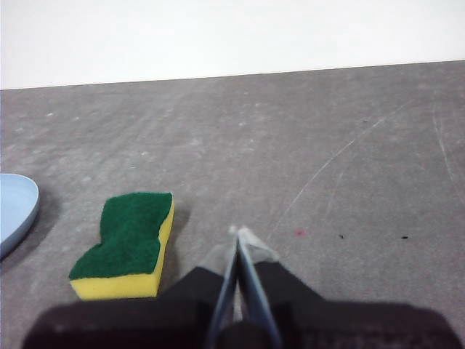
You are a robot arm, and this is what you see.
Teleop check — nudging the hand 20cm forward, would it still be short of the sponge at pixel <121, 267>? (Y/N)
N
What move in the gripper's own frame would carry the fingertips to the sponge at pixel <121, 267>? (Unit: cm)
left: 8.9cm; down: 8.4cm; forward: 10.2cm
